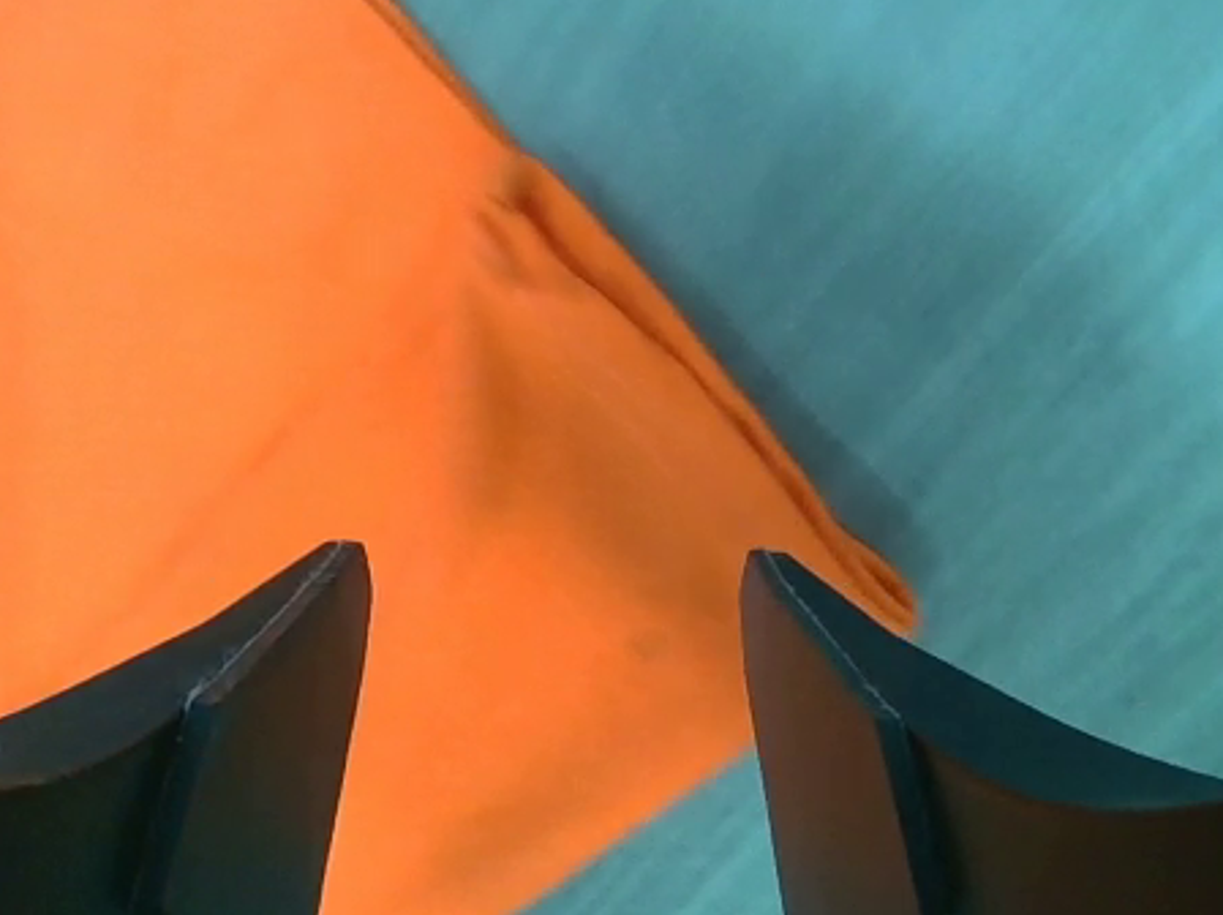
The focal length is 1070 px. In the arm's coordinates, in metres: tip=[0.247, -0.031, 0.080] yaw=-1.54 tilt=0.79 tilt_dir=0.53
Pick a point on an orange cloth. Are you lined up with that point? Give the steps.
Orange cloth: at (123, 276)
Spot straight below the gripper: (701, 482)
Error right in the picture ≈ -0.148 m
Error up in the picture ≈ 0.037 m
Picture right, in the arm's axes = (cos(yaw), sin(yaw)) = (cos(-1.54), sin(-1.54)) = (0.031, -1.000)
Picture up, in the arm's axes = (-sin(yaw), cos(yaw)) = (1.000, 0.031)
Move = error right × picture right + error up × picture up = -0.148 × (0.031, -1.000) + 0.037 × (1.000, 0.031) = (0.032, 0.149) m
Goal = tip + move = (0.247, -0.031) + (0.032, 0.149) = (0.279, 0.118) m
Distance to move = √(0.032² + 0.149²) = 0.152 m
Lined up (within 0.02 m)? 0.152 ≥ 0.02, so no
